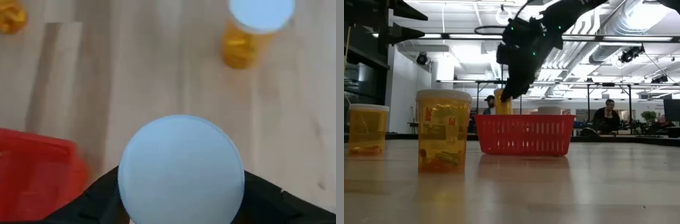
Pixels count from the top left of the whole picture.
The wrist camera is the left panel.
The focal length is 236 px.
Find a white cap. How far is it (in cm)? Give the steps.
Pixel: (180, 177)
Edge pixels: (118, 180), (243, 180)
Apparent span = 243 - 118 = 125 px
Actual span ≈ 4.4 cm
Distance = focal length × actual span / apparent span = 236 × 4.4 / 125 = 8.3 cm
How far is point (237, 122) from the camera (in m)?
0.215
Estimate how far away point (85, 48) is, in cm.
25.1
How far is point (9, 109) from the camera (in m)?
0.243
